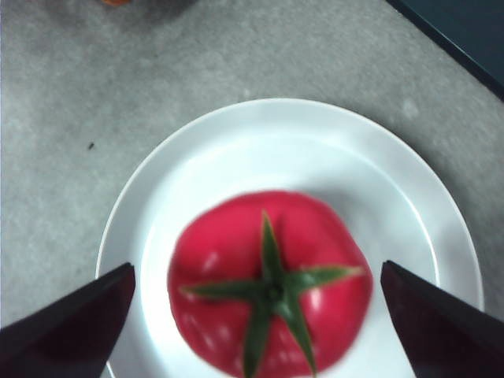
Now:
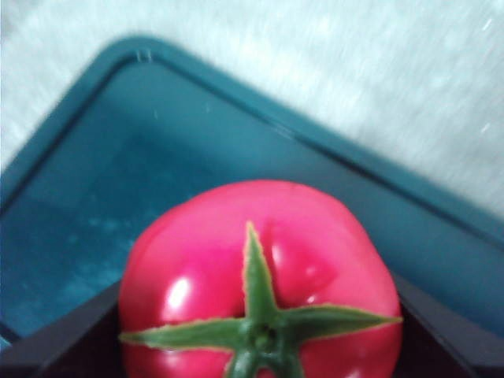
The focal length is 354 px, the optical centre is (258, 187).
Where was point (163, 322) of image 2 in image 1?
moved
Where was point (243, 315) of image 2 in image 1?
moved
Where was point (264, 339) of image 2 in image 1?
moved
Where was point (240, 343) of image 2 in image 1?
moved
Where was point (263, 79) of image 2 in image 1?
out of view
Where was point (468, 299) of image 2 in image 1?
out of view
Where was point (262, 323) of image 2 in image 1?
moved
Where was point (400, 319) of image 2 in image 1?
on the gripper
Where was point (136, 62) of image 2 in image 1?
out of view
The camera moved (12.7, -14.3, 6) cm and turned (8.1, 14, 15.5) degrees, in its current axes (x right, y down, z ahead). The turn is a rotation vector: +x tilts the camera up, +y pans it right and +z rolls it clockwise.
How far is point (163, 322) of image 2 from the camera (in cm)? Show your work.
In image 1: it moved, so can't triangulate
Estimated depth ≈ 8.7 cm
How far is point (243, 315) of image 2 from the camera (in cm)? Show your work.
In image 1: it moved, so can't triangulate
Estimated depth ≈ 8.5 cm
